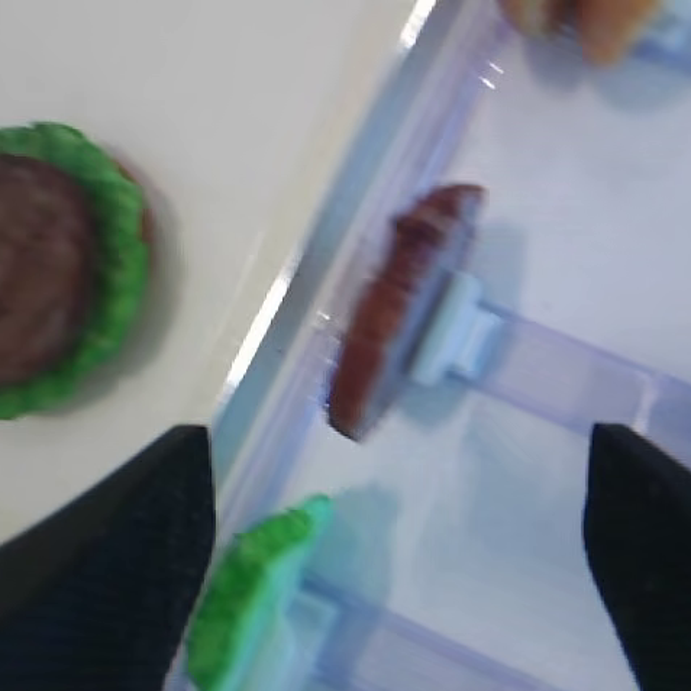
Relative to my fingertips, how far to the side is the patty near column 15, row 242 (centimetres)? It's 13.8 cm left.
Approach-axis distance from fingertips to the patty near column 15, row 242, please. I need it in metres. 0.147 m.
